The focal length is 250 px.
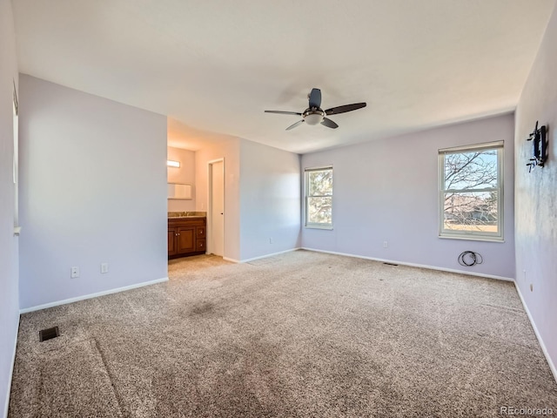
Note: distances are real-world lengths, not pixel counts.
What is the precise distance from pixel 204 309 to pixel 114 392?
123 cm

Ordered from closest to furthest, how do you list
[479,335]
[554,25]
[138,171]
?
[554,25]
[479,335]
[138,171]

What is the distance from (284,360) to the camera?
185 cm

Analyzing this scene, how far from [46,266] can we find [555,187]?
460 centimetres

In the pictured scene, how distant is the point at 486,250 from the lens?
3.92 metres

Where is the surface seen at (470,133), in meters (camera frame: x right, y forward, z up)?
(3.07, 4.03, 1.20)

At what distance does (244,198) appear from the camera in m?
5.01

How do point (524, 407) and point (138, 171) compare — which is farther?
point (138, 171)

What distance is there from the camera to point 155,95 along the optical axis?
10.0 ft

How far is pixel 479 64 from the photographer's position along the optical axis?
7.90ft

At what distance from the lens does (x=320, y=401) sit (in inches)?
57.9

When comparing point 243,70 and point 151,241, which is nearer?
point 243,70

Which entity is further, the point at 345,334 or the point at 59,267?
the point at 59,267

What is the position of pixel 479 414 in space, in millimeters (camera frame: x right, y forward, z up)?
(1104, 1380, -1123)

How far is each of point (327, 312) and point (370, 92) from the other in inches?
101

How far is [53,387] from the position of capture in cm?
158

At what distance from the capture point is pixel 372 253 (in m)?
5.18

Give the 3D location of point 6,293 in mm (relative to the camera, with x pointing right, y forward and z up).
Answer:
(-1708, 1582, -527)

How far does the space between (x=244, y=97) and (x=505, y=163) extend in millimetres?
3884

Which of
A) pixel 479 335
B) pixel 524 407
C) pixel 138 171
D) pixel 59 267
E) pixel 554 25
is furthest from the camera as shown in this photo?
pixel 138 171

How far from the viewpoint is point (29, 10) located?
178 cm

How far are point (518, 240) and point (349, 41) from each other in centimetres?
334

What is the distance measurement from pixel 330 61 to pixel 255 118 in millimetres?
1709
